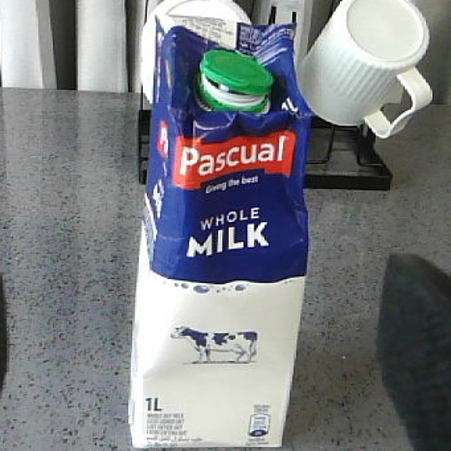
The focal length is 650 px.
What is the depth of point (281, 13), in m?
0.566
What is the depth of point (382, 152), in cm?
65.1
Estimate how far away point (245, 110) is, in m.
0.257
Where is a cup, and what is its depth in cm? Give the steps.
Pixel: (370, 45)
Endpoints: (337, 123), (414, 8)
Size in pixels = √((414 − 337)² + (123 − 8)²) = 138 px
True size ≈ 11.3 cm
Distance from the camera = focal length × true size ÷ size in pixels = 650 × 11.3 ÷ 138 = 53.2 cm
